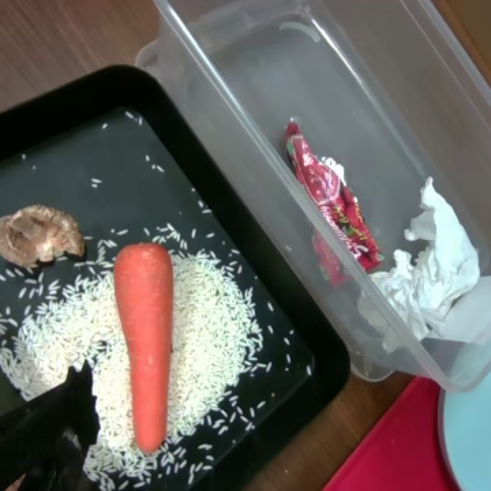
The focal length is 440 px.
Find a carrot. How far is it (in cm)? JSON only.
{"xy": [143, 266], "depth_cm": 27.4}
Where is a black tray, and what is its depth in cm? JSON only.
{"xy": [19, 161], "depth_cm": 29.2}
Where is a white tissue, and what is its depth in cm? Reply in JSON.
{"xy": [423, 285], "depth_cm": 33.3}
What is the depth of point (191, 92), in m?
0.30
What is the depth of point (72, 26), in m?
0.32
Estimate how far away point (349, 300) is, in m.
0.35
